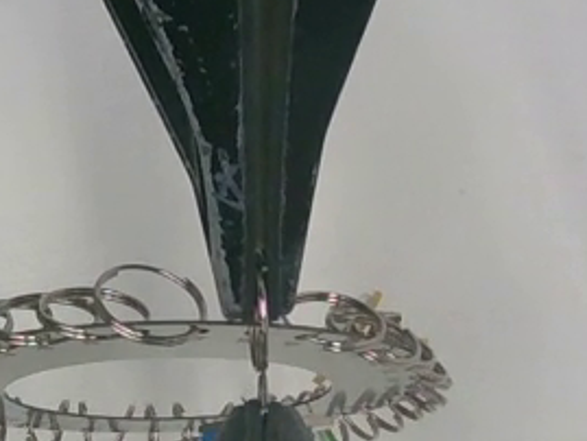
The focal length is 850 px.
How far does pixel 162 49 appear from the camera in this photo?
0.466ft

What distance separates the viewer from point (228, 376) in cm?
45.0

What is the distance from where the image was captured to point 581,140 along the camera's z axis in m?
0.56

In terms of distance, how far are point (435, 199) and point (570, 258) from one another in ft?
0.30

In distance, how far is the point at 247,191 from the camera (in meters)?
0.15

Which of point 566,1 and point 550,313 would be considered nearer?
point 550,313

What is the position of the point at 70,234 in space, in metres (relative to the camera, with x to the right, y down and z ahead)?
(-0.122, 0.008, 0.464)

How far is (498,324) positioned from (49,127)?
0.928ft

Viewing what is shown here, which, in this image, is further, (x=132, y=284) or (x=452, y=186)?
(x=452, y=186)

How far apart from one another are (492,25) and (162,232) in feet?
0.86

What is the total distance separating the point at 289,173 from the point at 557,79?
1.532 ft

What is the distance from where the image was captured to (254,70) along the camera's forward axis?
13.8cm

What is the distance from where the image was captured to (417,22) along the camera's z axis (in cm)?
56.7

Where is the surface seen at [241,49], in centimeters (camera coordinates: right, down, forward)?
(-0.8, -2.6, 13.6)

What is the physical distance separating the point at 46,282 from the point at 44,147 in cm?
7.9

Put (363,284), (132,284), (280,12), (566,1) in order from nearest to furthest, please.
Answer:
(280,12) < (132,284) < (363,284) < (566,1)

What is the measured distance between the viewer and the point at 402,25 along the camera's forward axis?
0.56m

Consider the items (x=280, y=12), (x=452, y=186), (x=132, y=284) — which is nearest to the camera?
(x=280, y=12)

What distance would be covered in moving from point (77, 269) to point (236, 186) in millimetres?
328

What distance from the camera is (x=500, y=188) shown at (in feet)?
1.76

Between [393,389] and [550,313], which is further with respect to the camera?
[550,313]

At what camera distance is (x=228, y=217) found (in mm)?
153

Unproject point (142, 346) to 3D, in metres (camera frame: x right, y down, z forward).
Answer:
(-0.032, 0.027, 0.178)
